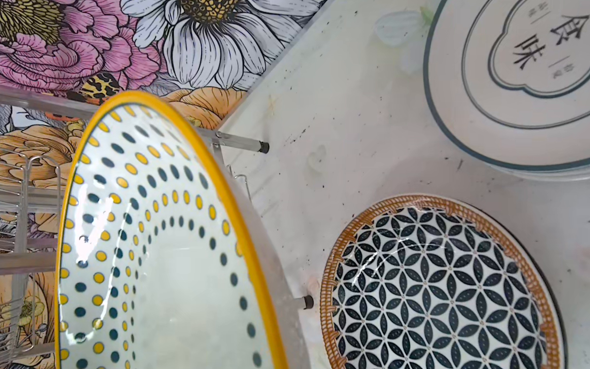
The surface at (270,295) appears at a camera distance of 6.7 cm.
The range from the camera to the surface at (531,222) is 24.7 cm.
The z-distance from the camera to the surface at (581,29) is 22.1 cm.
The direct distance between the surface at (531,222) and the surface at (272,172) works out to 33.4 cm.
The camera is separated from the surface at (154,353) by 16.8 cm.
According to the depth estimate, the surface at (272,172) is 49.7 cm from the camera.
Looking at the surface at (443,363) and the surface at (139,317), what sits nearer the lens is the surface at (139,317).
